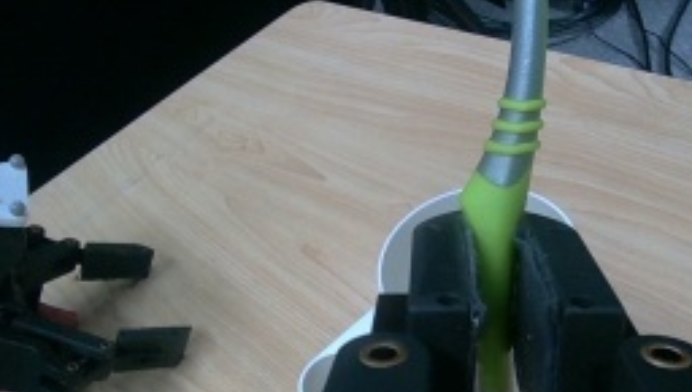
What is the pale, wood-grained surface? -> It is a tabletop with a light wood finish.
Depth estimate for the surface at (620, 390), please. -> 0.066 meters
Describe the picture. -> A black gripper holds a green and silver toothbrush-like handle over a white round container on a light wood table, with another black gripper at the left.
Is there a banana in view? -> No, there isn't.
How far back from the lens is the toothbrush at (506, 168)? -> 0.094 meters
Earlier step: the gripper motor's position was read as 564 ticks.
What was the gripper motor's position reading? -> The gripper motor's position was 564 ticks.
